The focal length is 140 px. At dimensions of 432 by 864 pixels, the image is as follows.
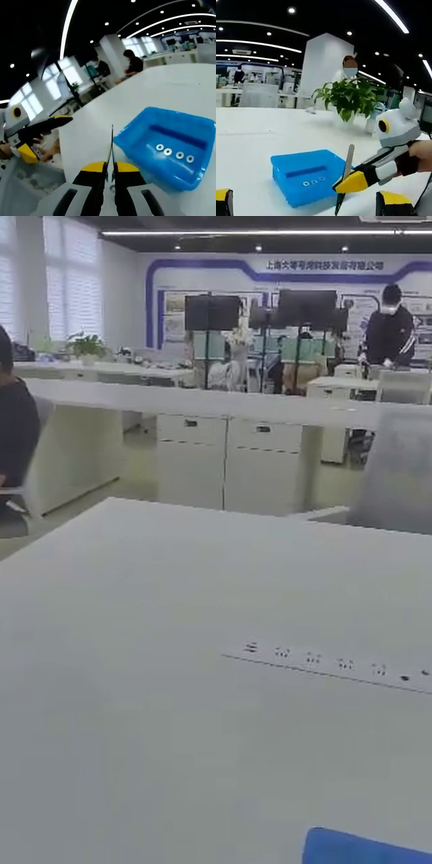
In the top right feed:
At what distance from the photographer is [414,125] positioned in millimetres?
202

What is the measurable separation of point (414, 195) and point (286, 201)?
353mm

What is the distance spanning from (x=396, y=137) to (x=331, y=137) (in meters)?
0.473

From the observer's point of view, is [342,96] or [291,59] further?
[291,59]

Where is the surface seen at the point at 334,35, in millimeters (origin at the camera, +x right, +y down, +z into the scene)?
(326, -1924, 3298)

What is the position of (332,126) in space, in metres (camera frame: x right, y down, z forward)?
(0.054, 0.119, 0.863)

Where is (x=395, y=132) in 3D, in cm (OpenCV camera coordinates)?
(12.3, 3.8, 20.9)

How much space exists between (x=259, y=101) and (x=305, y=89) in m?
2.121

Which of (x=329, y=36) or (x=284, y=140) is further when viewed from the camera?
(x=329, y=36)

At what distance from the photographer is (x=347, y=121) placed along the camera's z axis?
30.87 inches

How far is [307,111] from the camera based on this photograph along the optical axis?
123.3cm

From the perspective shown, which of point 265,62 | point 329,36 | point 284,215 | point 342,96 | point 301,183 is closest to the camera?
point 284,215

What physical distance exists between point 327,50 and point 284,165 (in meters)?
3.266

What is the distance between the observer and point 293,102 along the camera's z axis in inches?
141.67

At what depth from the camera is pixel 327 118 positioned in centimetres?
106.8

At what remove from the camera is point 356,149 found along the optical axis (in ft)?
1.841

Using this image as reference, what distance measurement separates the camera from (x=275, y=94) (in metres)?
1.625

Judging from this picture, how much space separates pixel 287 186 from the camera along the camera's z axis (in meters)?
0.202

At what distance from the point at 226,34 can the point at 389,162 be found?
197.08 inches

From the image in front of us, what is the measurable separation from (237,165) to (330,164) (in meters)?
0.254

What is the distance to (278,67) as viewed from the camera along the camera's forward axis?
4.705 metres

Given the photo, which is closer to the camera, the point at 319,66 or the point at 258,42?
the point at 319,66

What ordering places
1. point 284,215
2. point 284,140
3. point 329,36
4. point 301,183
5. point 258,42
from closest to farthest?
point 284,215
point 301,183
point 284,140
point 329,36
point 258,42
